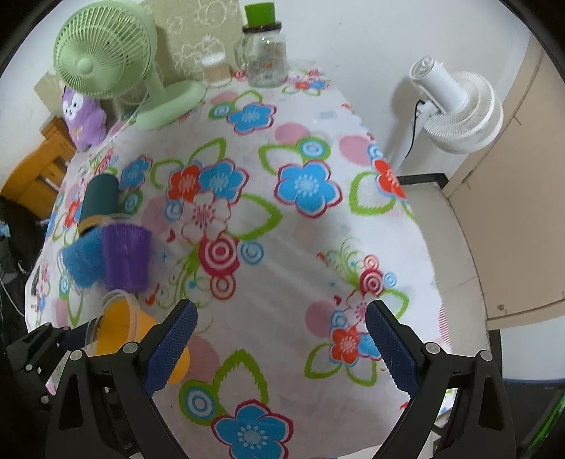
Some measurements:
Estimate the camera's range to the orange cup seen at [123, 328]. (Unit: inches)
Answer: 6 in
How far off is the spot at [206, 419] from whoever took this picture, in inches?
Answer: 6 in
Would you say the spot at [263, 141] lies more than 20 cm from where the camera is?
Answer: yes
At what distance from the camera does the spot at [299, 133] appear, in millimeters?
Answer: 293 mm
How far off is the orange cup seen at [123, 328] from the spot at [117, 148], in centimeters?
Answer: 40 cm
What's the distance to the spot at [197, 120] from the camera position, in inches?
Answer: 13 in
